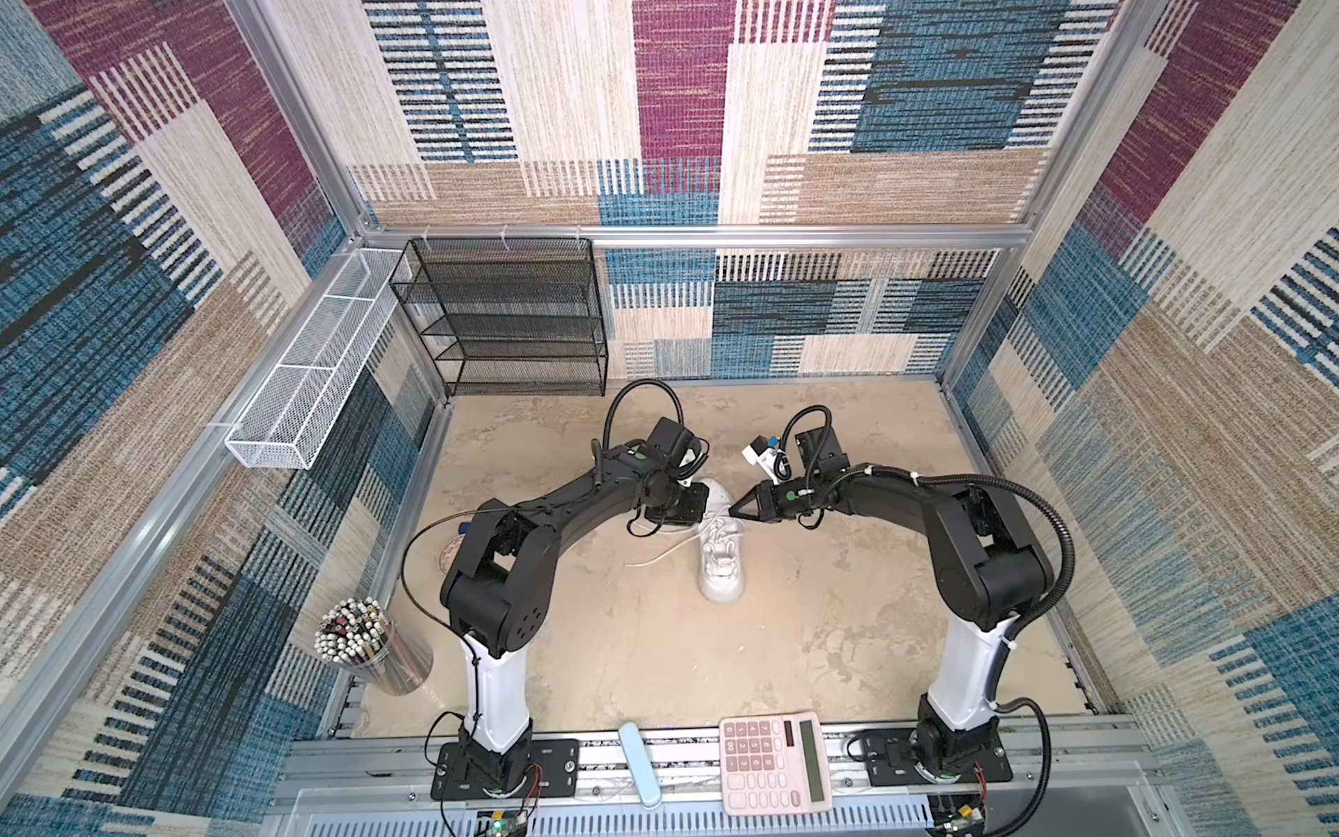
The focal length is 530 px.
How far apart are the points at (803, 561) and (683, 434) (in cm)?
35.6
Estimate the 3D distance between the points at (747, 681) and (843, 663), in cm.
15.7
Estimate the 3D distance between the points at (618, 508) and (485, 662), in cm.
22.0
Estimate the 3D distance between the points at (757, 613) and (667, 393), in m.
0.400
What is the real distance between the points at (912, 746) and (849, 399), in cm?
68.9
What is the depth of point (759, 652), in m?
0.853
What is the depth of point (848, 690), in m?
0.815
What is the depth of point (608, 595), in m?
0.917
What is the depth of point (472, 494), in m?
1.046
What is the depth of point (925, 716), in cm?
69.1
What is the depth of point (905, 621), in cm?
88.3
